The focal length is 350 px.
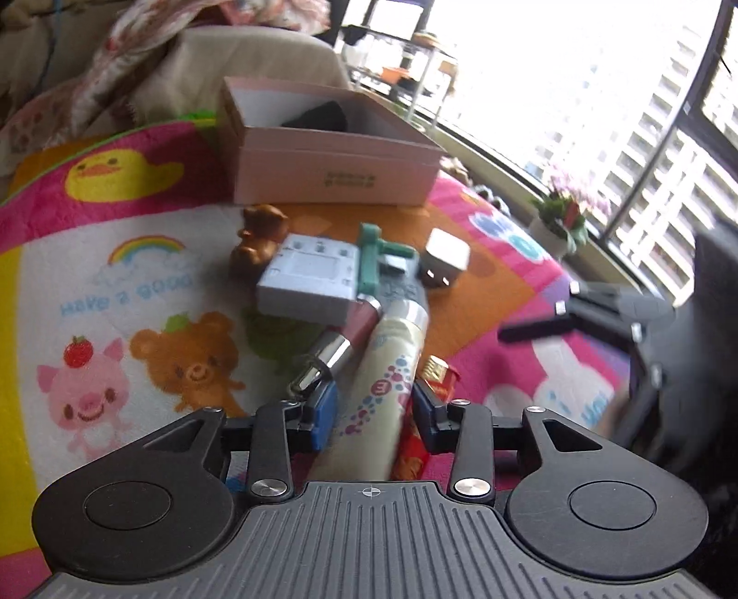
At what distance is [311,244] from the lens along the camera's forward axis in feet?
0.68

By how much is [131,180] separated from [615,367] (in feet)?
1.57

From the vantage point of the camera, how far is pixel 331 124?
0.38 meters

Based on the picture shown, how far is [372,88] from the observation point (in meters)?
2.51

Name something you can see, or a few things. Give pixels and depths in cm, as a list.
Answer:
- open pink box (332, 166): 26.9 cm
- cartoon play mat (138, 286): 16.9 cm
- cream tube (382, 368): 14.4 cm
- white charger (306, 278): 17.5 cm

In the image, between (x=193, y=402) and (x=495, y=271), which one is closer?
(x=193, y=402)

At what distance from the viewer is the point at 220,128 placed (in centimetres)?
30.5

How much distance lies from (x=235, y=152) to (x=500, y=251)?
10.60 inches

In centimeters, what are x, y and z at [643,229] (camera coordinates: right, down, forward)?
(171.4, -47.4, 162.0)

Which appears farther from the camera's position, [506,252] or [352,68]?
[352,68]

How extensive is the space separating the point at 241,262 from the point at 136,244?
0.278ft

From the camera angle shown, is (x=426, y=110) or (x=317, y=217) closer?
(x=317, y=217)

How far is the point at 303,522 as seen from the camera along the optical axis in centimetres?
5.1

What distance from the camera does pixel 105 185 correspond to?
22.1 centimetres

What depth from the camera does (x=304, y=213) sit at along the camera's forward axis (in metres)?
0.28

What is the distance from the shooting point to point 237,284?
200mm

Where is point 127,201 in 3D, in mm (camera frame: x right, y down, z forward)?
(-192, -83, 217)

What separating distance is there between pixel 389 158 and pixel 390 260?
0.11m
